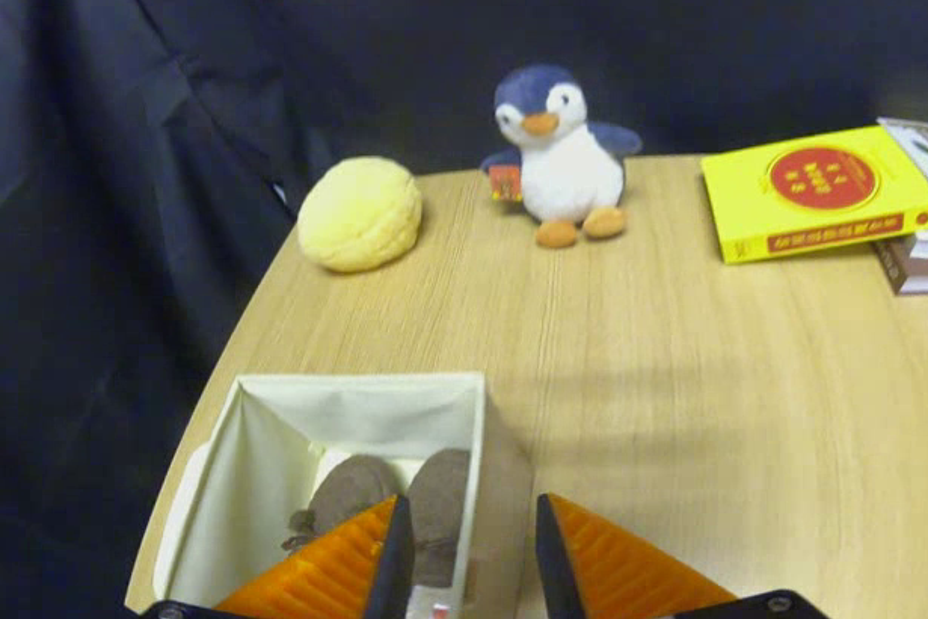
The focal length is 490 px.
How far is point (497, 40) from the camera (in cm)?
64.8
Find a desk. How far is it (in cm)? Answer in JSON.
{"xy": [725, 420], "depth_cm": 38.9}
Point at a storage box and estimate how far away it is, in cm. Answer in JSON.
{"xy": [272, 452], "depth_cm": 37.5}
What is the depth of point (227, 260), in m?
1.045
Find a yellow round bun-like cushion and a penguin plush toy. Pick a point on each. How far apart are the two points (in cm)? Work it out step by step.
Yellow round bun-like cushion: pixel (359, 215), depth: about 58.2 cm
Penguin plush toy: pixel (562, 154), depth: about 53.4 cm
Gap across the image: about 24.9 cm
Depth gap = 58.2 - 53.4 = 4.8 cm
Straight-line distance = sqrt(gap across the image^2 + depth gap^2) = sqrt(24.9^2 + 4.8^2) = 25.4 cm
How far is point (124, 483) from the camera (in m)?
0.745
